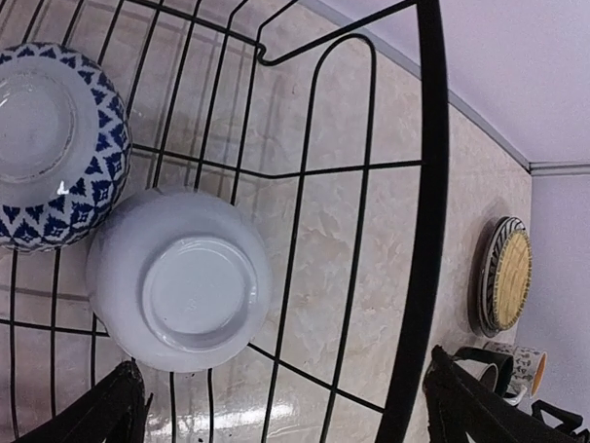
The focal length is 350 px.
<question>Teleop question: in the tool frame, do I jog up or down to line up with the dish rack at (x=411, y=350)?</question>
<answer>Move down.</answer>
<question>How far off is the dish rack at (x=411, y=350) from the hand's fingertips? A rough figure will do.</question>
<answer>3 in away.</answer>
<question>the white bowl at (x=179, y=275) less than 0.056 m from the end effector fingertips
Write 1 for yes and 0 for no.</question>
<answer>0</answer>
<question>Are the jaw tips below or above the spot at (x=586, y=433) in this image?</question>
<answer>In the image, the jaw tips are above the spot at (x=586, y=433).</answer>
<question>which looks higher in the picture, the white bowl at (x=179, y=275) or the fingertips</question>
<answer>In the picture, the white bowl at (x=179, y=275) appears higher than the fingertips.</answer>
